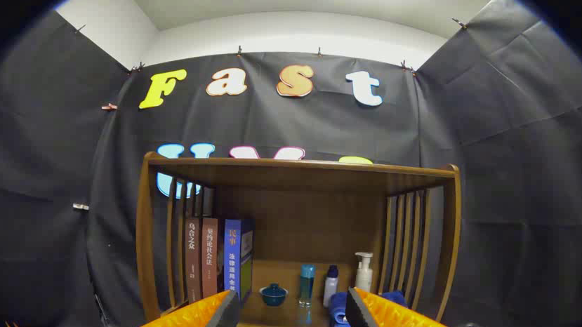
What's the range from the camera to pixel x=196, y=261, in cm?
46.3

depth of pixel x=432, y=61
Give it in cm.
109.0

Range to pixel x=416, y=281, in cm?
37.1

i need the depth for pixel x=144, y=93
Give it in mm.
1232

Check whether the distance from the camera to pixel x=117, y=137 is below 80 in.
Yes

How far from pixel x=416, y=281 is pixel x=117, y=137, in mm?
1627

